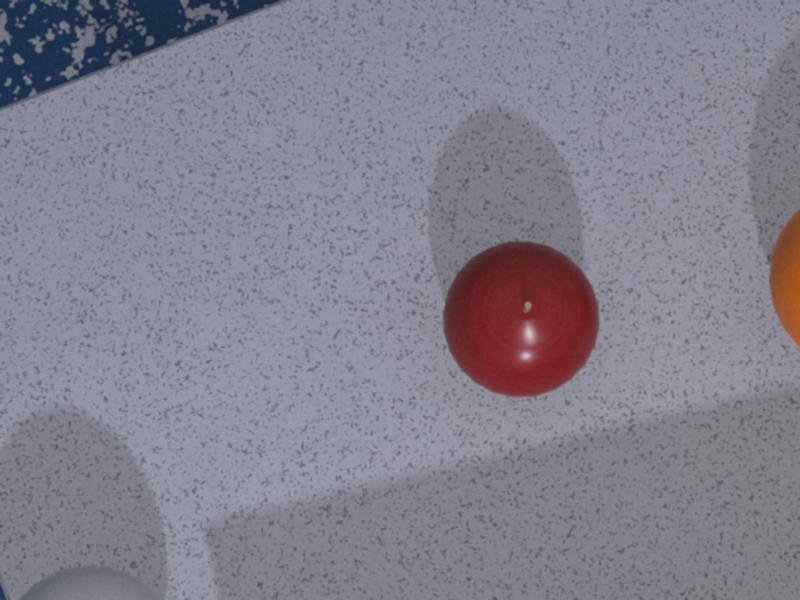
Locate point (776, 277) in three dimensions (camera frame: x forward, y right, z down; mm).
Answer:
(647, 146, -9)

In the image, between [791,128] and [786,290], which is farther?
[791,128]

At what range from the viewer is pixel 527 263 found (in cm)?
63.8

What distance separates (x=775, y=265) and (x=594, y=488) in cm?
11.5

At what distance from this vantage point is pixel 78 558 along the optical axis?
0.673m

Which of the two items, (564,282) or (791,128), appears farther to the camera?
(791,128)

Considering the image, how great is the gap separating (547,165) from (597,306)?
0.248ft

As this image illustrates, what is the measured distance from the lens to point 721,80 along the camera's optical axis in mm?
702

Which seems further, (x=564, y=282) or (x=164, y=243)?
(x=164, y=243)

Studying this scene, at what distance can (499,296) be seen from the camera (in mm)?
633

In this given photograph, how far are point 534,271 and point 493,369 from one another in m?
0.040

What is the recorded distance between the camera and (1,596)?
1.436m

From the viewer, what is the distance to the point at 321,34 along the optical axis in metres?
0.705

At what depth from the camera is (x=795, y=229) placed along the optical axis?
642 millimetres

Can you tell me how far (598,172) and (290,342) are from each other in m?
0.146

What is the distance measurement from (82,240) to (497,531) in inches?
8.21

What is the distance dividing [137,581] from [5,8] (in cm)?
98.7

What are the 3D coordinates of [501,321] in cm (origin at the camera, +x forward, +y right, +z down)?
(63.1, 3.8, 0.8)

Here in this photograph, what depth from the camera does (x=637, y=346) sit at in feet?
2.249

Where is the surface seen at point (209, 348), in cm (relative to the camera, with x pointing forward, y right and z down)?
(68.6, -7.8, 2.0)

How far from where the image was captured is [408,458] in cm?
67.9
